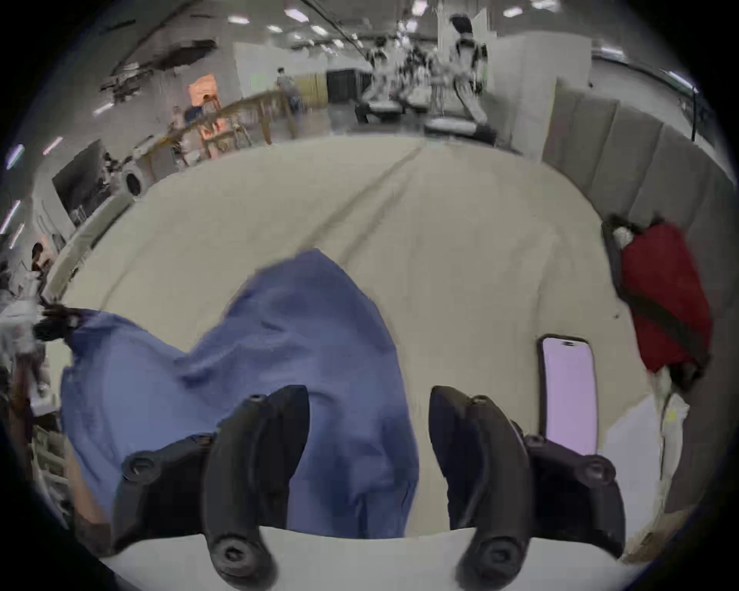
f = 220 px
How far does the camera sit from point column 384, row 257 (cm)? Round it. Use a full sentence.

The camera is separated from point column 384, row 257 by 25 cm.

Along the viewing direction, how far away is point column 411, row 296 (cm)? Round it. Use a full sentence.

In camera coordinates, point column 411, row 296 has a depth of 22 cm.

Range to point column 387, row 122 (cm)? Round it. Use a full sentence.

Point column 387, row 122 lies at roughly 261 cm from the camera.

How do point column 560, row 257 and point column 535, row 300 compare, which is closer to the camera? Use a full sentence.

Looking at point column 560, row 257 and point column 535, row 300, the camera sits closer to point column 535, row 300.

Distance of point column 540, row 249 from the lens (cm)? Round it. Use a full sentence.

The camera is separated from point column 540, row 249 by 25 cm.

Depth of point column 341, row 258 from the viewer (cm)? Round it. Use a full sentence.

Point column 341, row 258 is at a depth of 25 cm.

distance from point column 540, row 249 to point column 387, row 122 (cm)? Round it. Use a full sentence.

A string stretched from point column 540, row 249 to point column 387, row 122 would measure 348 cm.

